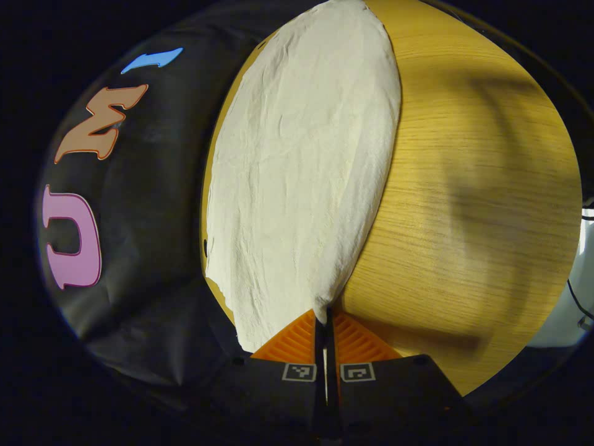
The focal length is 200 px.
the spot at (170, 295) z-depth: 48.6 centimetres
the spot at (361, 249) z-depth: 11.3 centimetres
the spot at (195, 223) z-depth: 57.0 centimetres
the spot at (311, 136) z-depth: 14.4 centimetres
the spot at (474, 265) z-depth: 6.1 centimetres
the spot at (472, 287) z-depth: 6.0 centimetres
